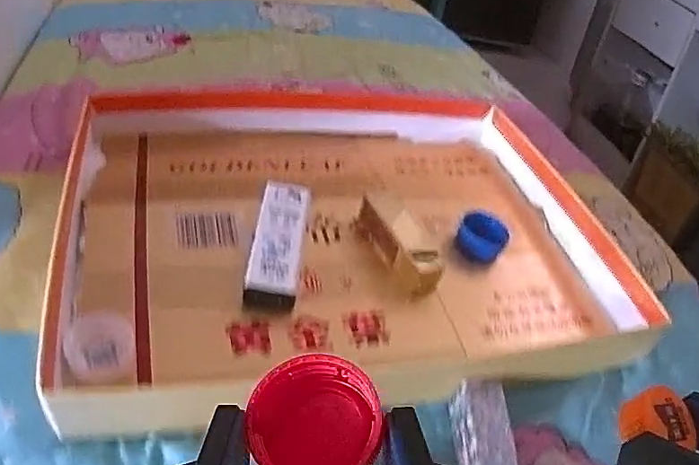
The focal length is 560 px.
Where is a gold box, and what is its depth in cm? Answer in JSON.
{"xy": [402, 243], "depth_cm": 28.0}
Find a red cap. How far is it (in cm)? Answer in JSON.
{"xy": [314, 423], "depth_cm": 11.9}
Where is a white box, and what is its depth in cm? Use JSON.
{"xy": [277, 246], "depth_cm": 27.1}
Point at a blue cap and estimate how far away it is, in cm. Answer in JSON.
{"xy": [481, 237], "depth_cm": 32.0}
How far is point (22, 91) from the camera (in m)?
0.39
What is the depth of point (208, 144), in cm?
35.5
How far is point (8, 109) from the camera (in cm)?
36.7
